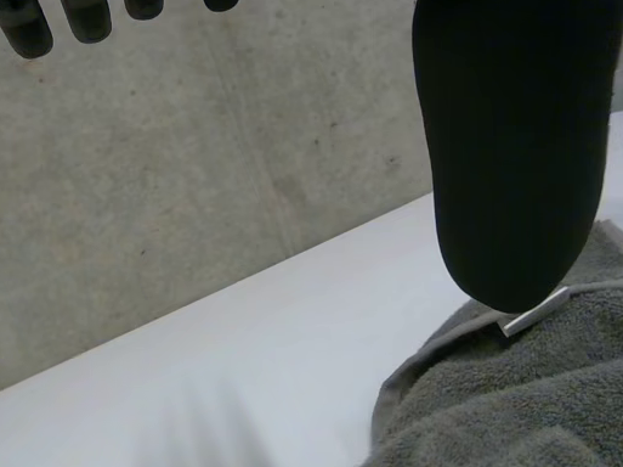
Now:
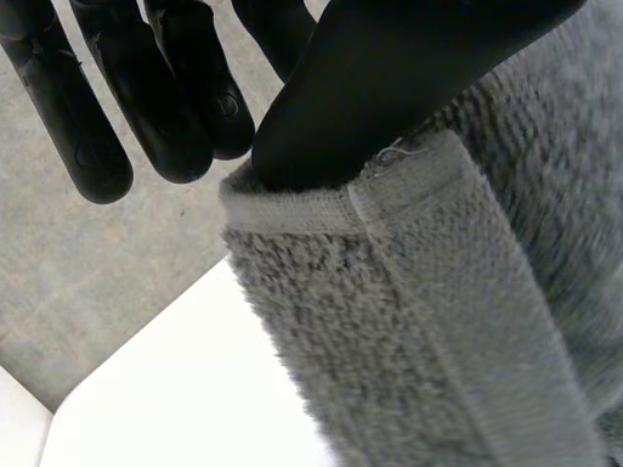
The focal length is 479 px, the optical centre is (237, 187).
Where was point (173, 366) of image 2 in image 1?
[75, 425]
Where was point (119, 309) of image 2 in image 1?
[41, 335]
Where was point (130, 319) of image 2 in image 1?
[49, 349]
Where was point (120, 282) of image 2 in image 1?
[52, 306]
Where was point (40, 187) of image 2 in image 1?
[0, 179]
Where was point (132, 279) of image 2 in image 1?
[66, 306]
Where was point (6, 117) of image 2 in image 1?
out of view
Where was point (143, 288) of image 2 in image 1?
[75, 320]
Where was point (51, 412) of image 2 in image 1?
out of view
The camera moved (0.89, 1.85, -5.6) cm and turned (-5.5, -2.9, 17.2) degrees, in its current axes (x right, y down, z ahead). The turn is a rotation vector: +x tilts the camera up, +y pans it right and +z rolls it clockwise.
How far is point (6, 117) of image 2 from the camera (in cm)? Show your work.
In image 1: out of view, so can't triangulate
Depth by eye ≈ 69.1 cm
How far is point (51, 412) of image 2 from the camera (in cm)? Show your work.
In image 1: out of view, so can't triangulate
Depth by eye ≈ 74.8 cm
